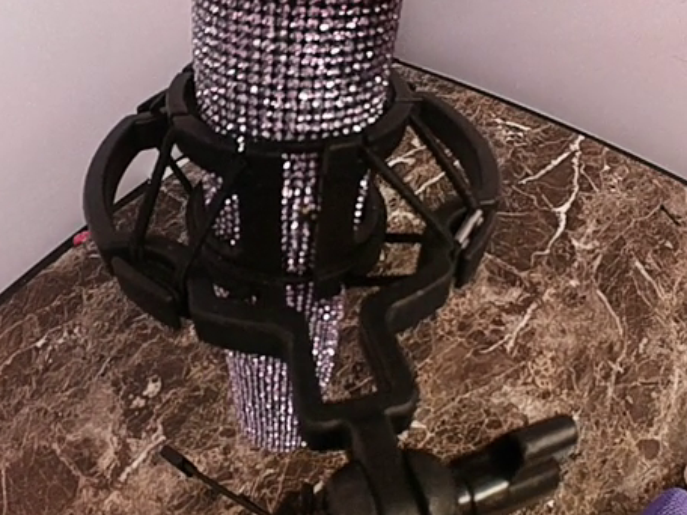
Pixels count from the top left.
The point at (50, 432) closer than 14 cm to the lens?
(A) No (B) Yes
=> A
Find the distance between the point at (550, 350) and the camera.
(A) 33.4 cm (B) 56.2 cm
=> A
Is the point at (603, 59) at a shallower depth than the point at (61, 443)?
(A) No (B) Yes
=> A
